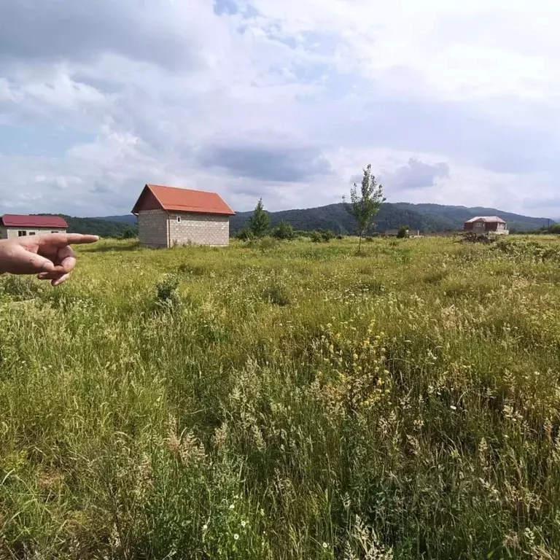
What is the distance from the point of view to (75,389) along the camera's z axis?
295 cm

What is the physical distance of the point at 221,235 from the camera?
3888 cm

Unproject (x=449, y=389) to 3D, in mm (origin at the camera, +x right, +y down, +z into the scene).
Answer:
(1328, 859, 2900)

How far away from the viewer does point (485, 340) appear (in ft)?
11.8

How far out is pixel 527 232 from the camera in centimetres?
7362

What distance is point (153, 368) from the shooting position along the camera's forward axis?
11.7 ft

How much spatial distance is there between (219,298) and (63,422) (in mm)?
4200

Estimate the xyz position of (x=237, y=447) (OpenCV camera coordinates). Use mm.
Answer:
(-283, 1112, 2461)

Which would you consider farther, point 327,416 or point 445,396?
point 445,396

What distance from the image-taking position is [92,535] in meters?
1.84

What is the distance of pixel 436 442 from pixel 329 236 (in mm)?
47639

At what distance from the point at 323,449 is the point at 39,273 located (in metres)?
2.08

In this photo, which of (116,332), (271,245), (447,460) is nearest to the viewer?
(447,460)

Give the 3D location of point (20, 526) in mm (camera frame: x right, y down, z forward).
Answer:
(-1282, 1221, 1832)

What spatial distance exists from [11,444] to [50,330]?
2.02m

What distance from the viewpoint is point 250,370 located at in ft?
10.6

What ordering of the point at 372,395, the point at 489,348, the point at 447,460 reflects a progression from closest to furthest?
the point at 447,460 → the point at 372,395 → the point at 489,348

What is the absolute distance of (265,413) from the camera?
282cm

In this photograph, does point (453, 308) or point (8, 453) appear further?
point (453, 308)

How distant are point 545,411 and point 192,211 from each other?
117 ft

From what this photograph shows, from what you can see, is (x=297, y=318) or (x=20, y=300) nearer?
(x=297, y=318)

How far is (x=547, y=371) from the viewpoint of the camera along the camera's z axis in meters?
2.89

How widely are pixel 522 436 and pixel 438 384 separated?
1.94 feet
